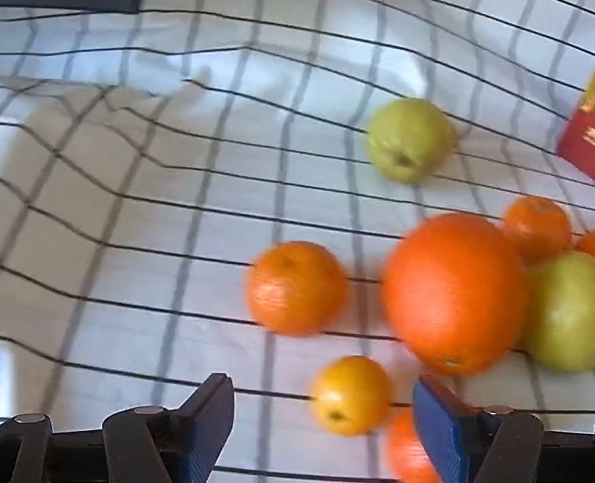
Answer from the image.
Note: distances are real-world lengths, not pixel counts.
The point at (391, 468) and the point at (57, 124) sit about 25.7cm from each other.
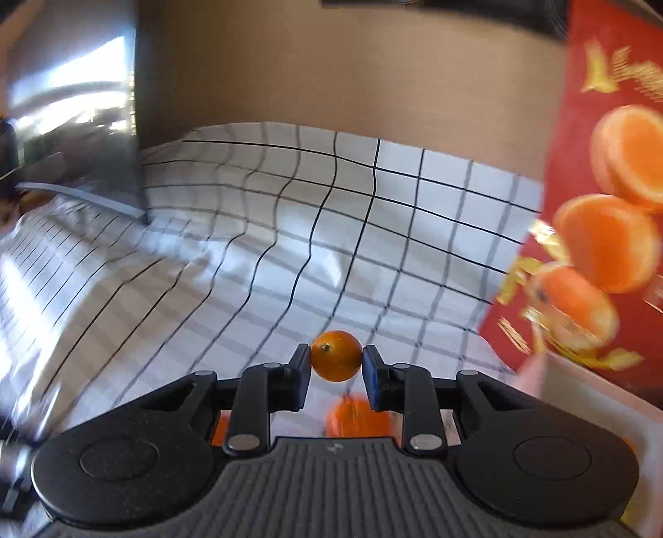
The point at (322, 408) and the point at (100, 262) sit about 30.5cm from each other.
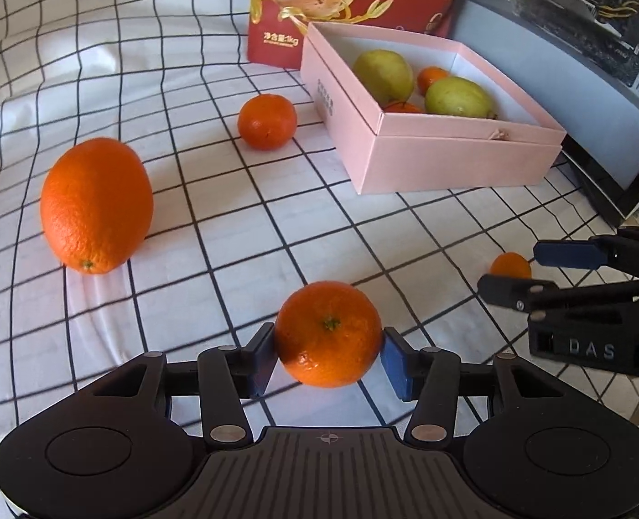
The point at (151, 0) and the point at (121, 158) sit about 28.7cm from each other.
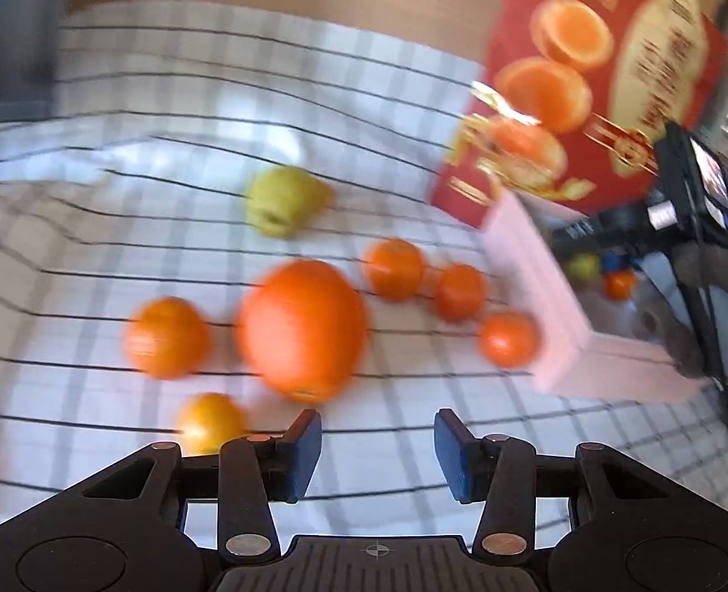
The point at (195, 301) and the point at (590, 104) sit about 39.5cm from each other.
